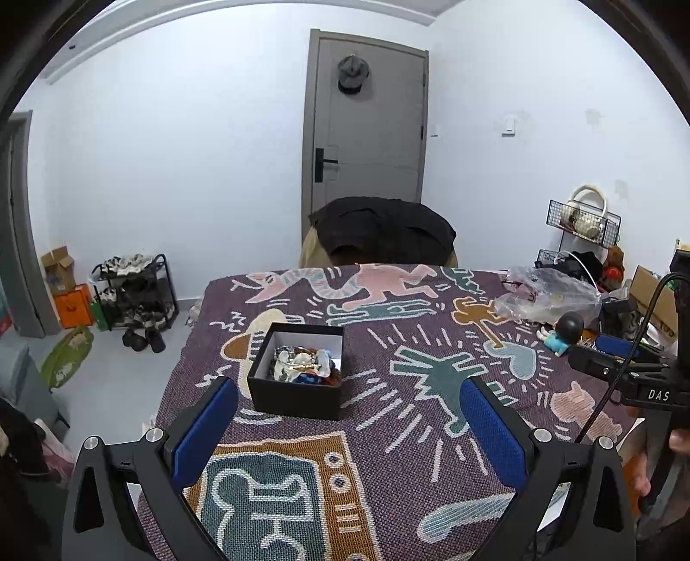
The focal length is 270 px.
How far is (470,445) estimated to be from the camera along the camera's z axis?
253mm

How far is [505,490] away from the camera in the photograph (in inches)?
7.56

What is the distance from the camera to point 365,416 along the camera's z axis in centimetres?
30.0

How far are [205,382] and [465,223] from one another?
1.519m

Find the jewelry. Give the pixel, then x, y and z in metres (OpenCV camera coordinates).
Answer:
[302,367], at (-0.053, 0.080, 0.307)

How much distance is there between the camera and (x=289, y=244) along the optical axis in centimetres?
180.9

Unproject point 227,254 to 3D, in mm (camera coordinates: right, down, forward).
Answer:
(-839, -318, 1718)

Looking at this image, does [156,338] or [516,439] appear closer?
[516,439]

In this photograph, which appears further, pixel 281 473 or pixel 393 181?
pixel 393 181

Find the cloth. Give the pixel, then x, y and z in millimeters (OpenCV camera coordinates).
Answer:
(388, 453), at (45, 166, 251)

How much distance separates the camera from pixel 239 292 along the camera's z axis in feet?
1.796

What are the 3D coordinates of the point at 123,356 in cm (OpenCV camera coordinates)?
(-147.5, 37.2, 125.8)

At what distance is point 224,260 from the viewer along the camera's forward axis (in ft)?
5.677

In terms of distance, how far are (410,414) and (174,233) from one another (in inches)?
73.64

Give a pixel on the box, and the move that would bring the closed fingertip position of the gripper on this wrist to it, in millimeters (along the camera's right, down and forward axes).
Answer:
(298, 391), offset (-52, 62, 139)

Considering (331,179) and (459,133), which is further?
(331,179)

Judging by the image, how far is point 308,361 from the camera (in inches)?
12.77

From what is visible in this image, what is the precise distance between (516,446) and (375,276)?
0.568m

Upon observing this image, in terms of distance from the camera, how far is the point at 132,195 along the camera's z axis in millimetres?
1290

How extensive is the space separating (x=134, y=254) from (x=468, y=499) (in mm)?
2181
